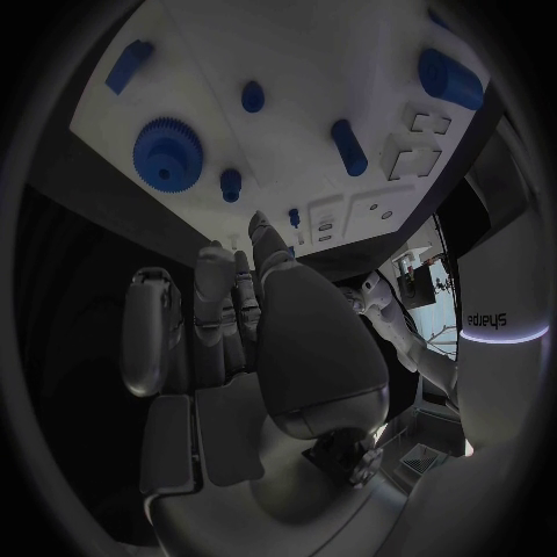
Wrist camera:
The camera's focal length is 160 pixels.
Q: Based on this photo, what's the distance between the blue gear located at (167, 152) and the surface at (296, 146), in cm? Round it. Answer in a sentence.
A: The distance from the blue gear located at (167, 152) to the surface at (296, 146) is 10 cm.
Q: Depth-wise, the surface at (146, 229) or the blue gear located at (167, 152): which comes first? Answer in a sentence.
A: Comparing how far the surface at (146, 229) and the blue gear located at (167, 152) are from the camera, the nearer is the blue gear located at (167, 152).
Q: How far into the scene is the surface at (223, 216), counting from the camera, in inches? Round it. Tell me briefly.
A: The depth of the surface at (223, 216) is 8 in.
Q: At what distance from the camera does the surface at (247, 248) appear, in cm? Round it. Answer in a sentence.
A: The distance from the camera to the surface at (247, 248) is 29 cm.
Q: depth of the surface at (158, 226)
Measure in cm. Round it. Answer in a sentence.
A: The surface at (158, 226) appears at a camera distance of 18 cm.
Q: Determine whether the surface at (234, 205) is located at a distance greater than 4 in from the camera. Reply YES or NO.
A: YES
